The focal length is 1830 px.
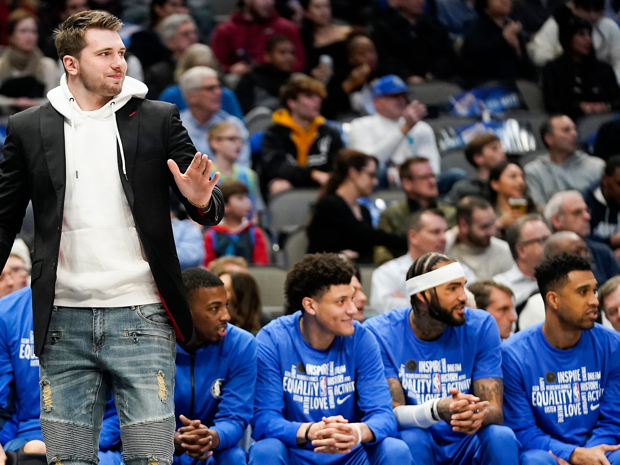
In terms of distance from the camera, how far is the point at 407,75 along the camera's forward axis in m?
18.7

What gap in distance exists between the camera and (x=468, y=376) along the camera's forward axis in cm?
846

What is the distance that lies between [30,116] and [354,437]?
2498 mm

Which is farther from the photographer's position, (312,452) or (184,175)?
(312,452)

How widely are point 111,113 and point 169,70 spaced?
11.2m

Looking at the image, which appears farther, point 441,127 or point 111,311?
point 441,127

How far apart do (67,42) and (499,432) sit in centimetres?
318

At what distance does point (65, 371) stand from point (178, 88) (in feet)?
33.5

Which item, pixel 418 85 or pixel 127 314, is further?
pixel 418 85

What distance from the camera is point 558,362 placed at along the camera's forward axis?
8468 mm

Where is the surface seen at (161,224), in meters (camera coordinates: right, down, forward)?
(-0.44, -0.02, 5.44)

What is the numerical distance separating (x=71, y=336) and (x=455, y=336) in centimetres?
346

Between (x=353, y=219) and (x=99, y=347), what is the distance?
748cm

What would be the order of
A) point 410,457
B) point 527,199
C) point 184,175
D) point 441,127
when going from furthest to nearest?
point 441,127 → point 527,199 → point 410,457 → point 184,175

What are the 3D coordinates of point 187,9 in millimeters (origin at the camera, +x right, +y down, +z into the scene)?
(-1278, -2323, 19024)

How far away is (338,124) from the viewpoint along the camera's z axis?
16.7 metres

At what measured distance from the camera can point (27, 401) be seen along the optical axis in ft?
25.6

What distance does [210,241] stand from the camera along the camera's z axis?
493 inches

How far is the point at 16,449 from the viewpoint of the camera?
7.44 m

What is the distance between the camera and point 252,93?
1739 cm

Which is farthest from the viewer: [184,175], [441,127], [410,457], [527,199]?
[441,127]

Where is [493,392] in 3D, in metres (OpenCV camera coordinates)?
(0.83, 0.72, 8.26)

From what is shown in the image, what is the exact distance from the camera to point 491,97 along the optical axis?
60.4ft
